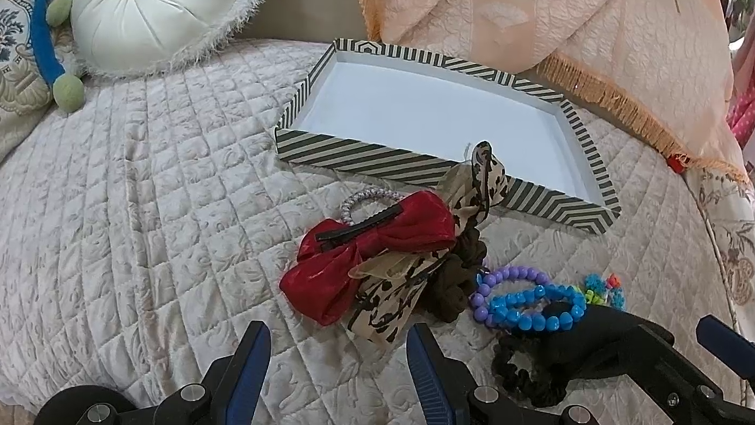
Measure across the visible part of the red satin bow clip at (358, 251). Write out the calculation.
Real size ≈ 10.7 cm
Edge pixels: (287, 297), (440, 199)
Apparent size = √((440 - 287)² + (297 - 199)²) = 182 px
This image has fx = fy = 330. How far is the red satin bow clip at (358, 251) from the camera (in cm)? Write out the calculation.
Depth = focal length · real size / apparent size = 330 · 10.7 / 182 = 19.4 cm
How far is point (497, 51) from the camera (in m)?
0.387
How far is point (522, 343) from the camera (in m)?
0.182
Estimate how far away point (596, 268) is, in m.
0.233
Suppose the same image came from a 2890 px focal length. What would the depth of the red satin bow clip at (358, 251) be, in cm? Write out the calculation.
Depth = focal length · real size / apparent size = 2890 · 10.7 / 182 = 169.9 cm
